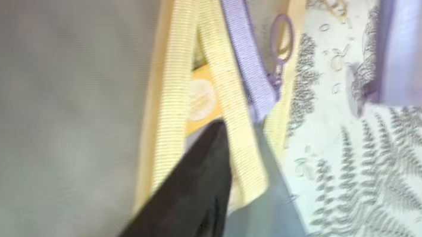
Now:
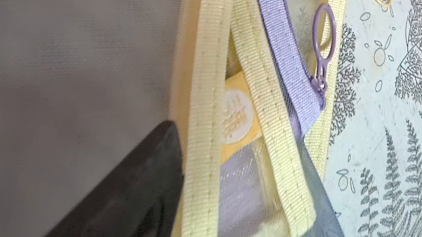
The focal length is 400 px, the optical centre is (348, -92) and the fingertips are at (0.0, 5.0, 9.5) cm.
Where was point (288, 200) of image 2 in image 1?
[242, 169]
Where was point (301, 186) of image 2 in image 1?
[255, 159]
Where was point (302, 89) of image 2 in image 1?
[259, 83]
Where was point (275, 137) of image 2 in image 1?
[233, 118]
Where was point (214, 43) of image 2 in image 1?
[183, 41]
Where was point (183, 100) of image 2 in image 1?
[157, 84]
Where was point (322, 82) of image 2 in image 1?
[279, 79]
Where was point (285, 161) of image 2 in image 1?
[242, 138]
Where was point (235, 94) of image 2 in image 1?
[200, 82]
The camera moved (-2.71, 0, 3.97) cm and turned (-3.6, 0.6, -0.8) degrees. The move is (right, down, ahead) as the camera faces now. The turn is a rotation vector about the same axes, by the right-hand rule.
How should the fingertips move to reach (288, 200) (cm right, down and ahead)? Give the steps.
Match in image 1: (242, 169)
Lens distortion: small
Corrected for the turn = (242, 169) rotated by (3.6, -0.6, 0.8) degrees = (238, 134)
Disparity in y = 134 - 200 = -66 px
Pixels from centre = 134 - (-92) = 226 px
Depth = (focal length * move down - pixels from centre * move ahead) / disparity = (400 * 0 - 226 * 3.97) / (-66) = (0 - 897.22) / (-66) = -897.22 / (-66) = 13.6 cm
Right of the camera ~ -2.0 cm
Down from the camera ~ 9.3 cm
Offset = (right, down, depth) - fingertips = (-2.0, 9.3, 13.6) - (0.0, 5.0, 9.5) = (-2.0, 4.3, 4.1) cm
Would closing now pinch that exact spot? no
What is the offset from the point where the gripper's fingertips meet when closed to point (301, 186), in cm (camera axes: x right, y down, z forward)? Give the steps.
Match in image 1: (255, 159)
Lens distortion: small
Corrected for the turn = (255, 159) rotated by (3.6, -0.6, 0.8) degrees = (251, 125)
Disparity in y = 125 - 186 = -61 px
Pixels from centre = 125 - (-92) = 217 px
Depth = (focal length * move down - pixels from centre * move ahead) / disparity = (400 * 0 - 217 * 3.97) / (-61) = (0 - 861.49) / (-61) = -861.49 / (-61) = 14.1 cm
Right of the camera ~ -1.6 cm
Down from the camera ~ 9.2 cm
Offset = (right, down, depth) - fingertips = (-1.6, 9.2, 14.1) - (0.0, 5.0, 9.5) = (-1.6, 4.2, 4.6) cm
Would closing now pinch that exact spot? no
